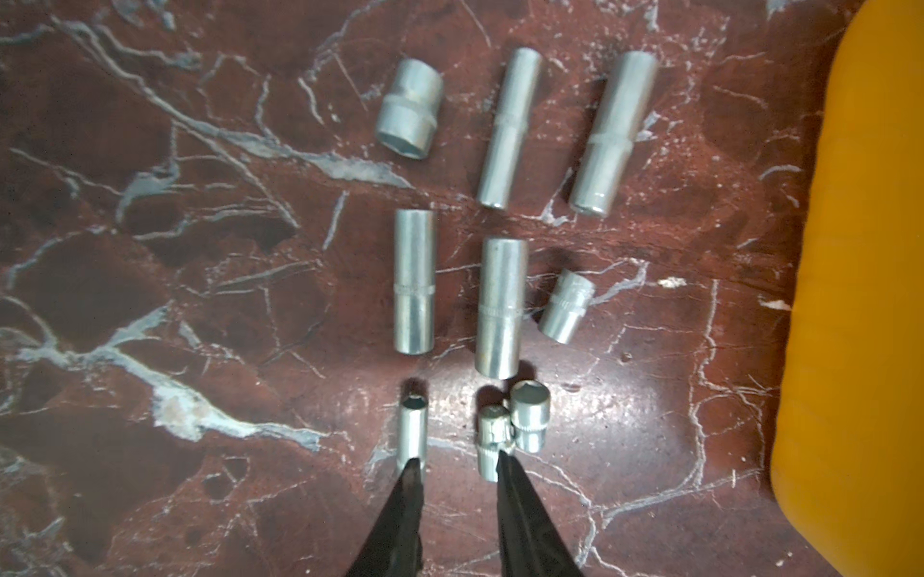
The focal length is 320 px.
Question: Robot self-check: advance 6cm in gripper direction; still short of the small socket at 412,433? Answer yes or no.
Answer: no

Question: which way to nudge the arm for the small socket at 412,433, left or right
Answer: left

